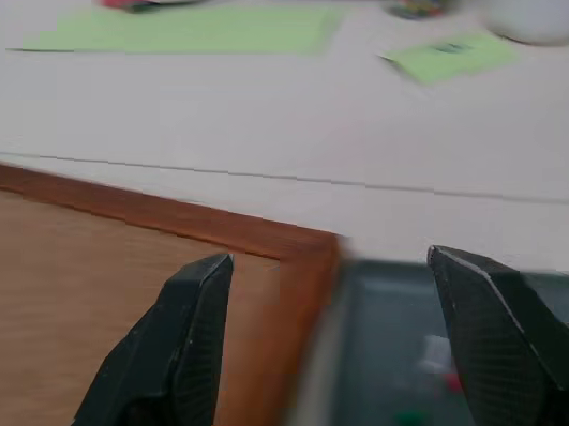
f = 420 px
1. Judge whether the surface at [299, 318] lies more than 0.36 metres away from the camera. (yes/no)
no
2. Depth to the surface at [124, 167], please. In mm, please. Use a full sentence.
In camera coordinates, the surface at [124, 167] has a depth of 245 millimetres.
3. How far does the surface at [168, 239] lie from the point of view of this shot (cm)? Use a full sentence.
The surface at [168, 239] lies at roughly 18.7 centimetres from the camera.
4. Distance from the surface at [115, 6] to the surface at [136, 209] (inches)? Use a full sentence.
Taking depth into account, the surface at [136, 209] and the surface at [115, 6] are 13.9 inches apart.
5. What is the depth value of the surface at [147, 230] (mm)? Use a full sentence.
The distance from the camera to the surface at [147, 230] is 192 millimetres.
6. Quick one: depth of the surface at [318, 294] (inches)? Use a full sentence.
The distance between the lens and the surface at [318, 294] is 6.3 inches.
